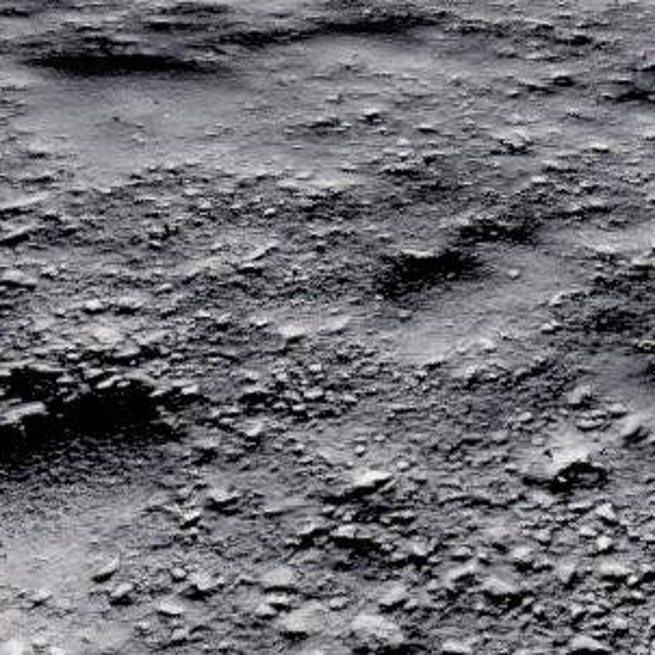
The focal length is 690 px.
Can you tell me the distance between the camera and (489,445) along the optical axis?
1.97 meters

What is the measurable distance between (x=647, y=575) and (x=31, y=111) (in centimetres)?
381

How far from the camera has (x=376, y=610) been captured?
1.58 meters

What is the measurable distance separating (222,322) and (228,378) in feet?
1.00

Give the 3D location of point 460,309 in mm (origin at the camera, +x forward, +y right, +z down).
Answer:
(2511, 495, -61)

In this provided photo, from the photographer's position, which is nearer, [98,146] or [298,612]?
[298,612]

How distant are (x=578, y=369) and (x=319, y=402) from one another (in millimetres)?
850

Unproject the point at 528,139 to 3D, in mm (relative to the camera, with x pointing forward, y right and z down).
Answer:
(3639, 1059, -957)

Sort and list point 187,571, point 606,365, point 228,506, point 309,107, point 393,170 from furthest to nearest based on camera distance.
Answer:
point 309,107 > point 393,170 > point 606,365 > point 228,506 > point 187,571

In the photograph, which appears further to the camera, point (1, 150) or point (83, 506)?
point (1, 150)

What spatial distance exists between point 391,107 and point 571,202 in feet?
4.41

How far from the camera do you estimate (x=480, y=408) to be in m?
2.09

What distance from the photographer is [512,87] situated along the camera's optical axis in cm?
423

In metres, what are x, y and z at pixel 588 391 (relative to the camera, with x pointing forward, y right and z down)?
(2.11, 0.84, 0.20)

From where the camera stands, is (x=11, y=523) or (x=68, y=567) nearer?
(x=68, y=567)

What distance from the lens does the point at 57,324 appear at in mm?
2617

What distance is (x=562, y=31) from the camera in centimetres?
507

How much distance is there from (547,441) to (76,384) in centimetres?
147

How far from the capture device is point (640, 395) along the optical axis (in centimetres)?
207

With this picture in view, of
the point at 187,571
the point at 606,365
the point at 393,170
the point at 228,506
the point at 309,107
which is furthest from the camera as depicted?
the point at 309,107

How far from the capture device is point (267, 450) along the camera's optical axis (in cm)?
204

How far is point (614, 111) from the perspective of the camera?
3.91 m

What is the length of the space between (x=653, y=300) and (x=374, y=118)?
1989 millimetres
